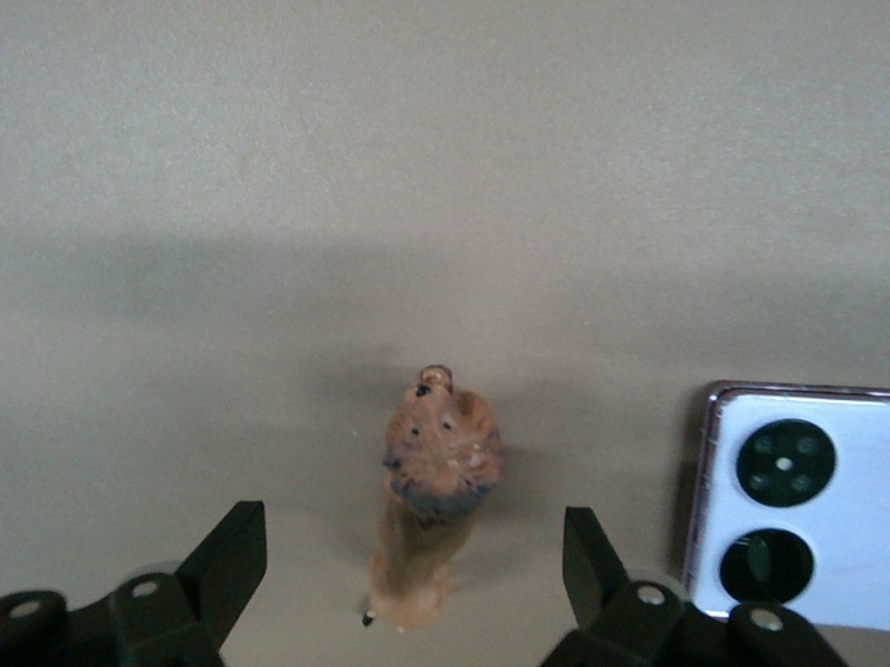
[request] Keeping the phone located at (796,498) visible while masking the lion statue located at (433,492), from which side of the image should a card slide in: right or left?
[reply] left
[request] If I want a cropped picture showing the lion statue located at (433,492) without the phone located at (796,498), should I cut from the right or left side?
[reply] right
